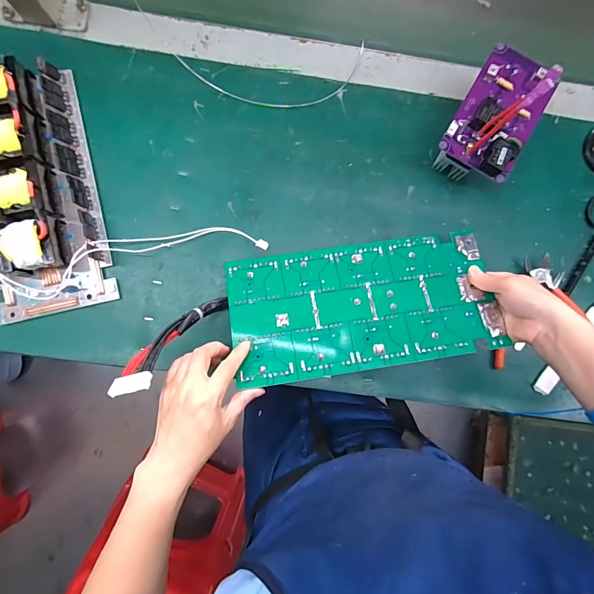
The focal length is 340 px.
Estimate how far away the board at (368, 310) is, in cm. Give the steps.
Edges: (230, 333), (493, 297)
Actual size ≈ 28.7 cm
Size in pixels = √((493 − 230)² + (333 − 297)²) = 265 px
Depth = focal length × actual size / size in pixels = 340 × 28.7 / 265 = 36.8 cm
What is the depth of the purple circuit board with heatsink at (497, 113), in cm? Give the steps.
Edges: (527, 56), (458, 181)
Actual size ≈ 16.9 cm
Size in pixels = √((527 − 458)² + (181 − 56)²) = 143 px
Depth = focal length × actual size / size in pixels = 340 × 16.9 / 143 = 40.2 cm
